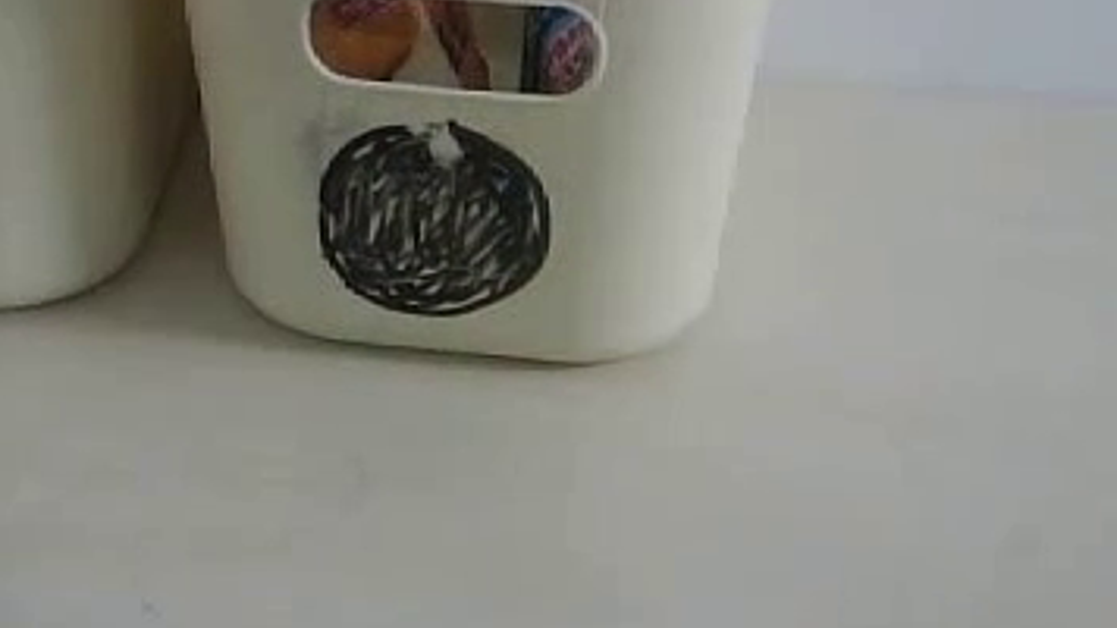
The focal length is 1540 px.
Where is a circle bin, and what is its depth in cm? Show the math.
Position in the image: (610, 180)
Endpoints: (196, 51), (757, 51)
Apparent size = 757 - 196 = 561 px
Actual size ~ 15.7 cm
Distance from the camera = focal length * actual size / apparent size = 1540 * 15.7 / 561 = 43.1 cm
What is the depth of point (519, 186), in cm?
43.6
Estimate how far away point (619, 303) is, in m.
0.46
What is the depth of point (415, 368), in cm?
47.3
